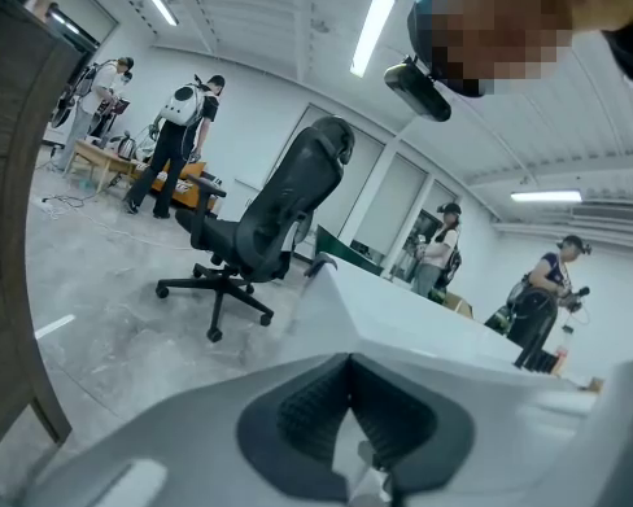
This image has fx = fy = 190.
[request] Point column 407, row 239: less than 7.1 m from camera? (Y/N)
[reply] Y
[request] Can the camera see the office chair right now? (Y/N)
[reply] Y
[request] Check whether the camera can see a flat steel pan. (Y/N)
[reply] N
